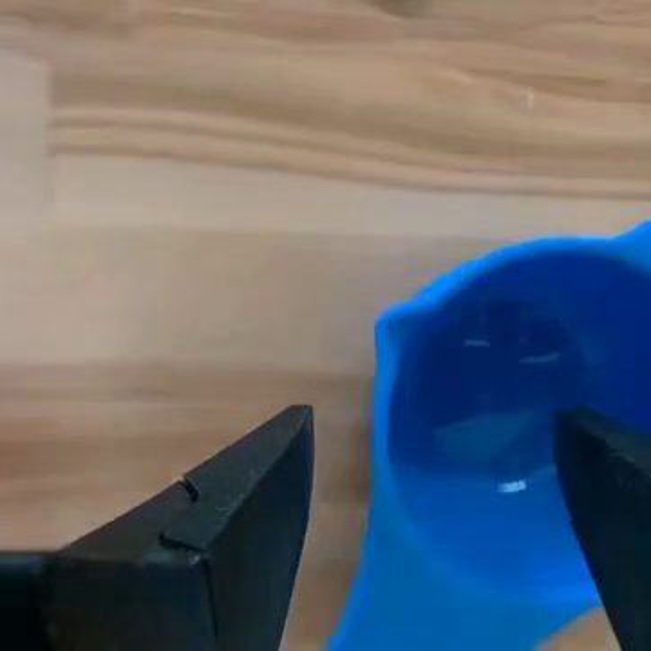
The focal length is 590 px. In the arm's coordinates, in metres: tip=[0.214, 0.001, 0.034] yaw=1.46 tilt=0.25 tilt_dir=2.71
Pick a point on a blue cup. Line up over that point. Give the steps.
Blue cup: pixel (565, 324)
Where the gripper would land: (413, 380)
Offset right in the image ≈ 0.039 m
Offset up in the image ≈ 0.014 m
Image right, in the arm's axes = (cos(yaw), sin(yaw)) = (cos(1.46), sin(1.46)) = (0.111, 0.994)
Image up, in the arm's axes = (-sin(yaw), cos(yaw)) = (-0.994, 0.111)
Move = offset right * image right + offset up * image up = 0.039 * (0.111, 0.994) + 0.014 * (-0.994, 0.111) = (-0.010, 0.040) m
Target = tip + move = (0.214, 0.001) + (-0.010, 0.040) = (0.204, 0.041) m
Length of the move = sqrt((-0.010)^2 + 0.040^2) = 0.041 m
Already lined up (within 0.02 m)? 0.041 >= 0.02, so no
